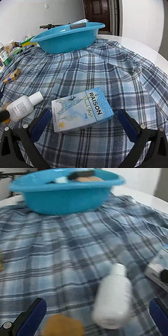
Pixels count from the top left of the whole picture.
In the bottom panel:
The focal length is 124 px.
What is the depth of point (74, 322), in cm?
12.5
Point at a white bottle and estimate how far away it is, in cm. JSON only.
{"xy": [114, 300], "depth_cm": 11.7}
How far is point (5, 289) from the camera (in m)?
0.149
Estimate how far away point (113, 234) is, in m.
0.243
